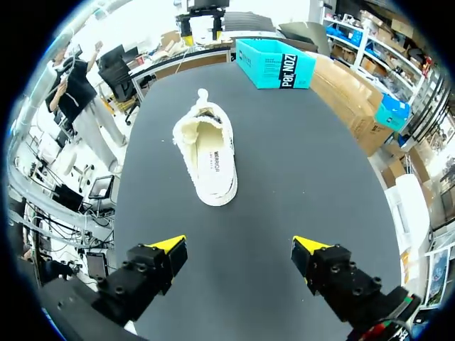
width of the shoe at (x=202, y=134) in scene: 89mm
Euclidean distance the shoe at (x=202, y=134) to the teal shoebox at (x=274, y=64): 343mm
